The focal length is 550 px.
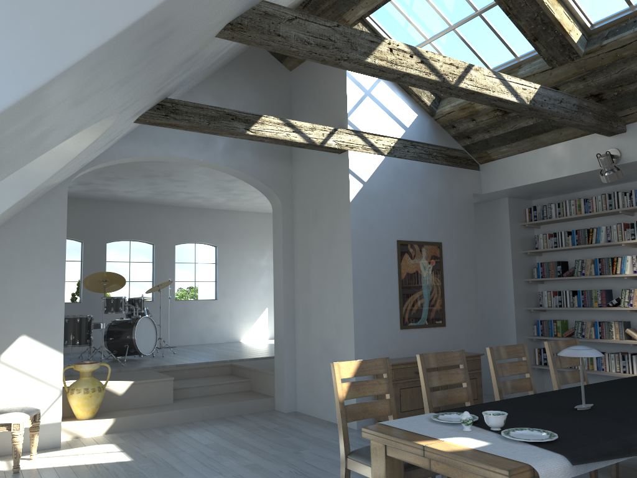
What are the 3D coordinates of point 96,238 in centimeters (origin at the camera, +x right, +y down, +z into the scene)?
(-435, -2, 1082)

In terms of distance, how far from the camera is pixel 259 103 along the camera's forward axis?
23.6 ft

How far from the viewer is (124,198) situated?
1075 centimetres

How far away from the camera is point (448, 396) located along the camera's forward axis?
4035 millimetres

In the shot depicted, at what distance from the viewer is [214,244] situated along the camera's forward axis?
1215 cm

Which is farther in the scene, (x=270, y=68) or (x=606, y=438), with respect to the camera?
(x=270, y=68)

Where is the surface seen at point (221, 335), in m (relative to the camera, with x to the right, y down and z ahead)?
(-2.12, 2.09, 12.02)

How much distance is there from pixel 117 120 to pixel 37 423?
3.00 meters

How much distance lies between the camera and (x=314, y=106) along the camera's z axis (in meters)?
6.95

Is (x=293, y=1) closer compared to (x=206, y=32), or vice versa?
(x=206, y=32)

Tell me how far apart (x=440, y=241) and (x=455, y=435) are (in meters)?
4.46

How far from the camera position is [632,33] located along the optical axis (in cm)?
494

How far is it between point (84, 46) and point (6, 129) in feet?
1.40

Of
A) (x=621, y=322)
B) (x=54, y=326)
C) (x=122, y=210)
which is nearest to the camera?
(x=54, y=326)

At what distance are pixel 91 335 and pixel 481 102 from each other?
6709 mm

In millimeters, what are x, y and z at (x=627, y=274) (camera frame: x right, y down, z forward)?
(3668, 417, 6538)

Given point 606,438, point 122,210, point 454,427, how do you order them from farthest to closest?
point 122,210 → point 454,427 → point 606,438

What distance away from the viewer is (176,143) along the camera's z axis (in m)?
6.51

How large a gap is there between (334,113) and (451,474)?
4.86 metres

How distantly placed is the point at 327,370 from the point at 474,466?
4266mm

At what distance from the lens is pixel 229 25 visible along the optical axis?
3396 millimetres

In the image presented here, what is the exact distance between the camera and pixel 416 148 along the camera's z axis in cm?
690

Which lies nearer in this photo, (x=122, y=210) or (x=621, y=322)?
(x=621, y=322)
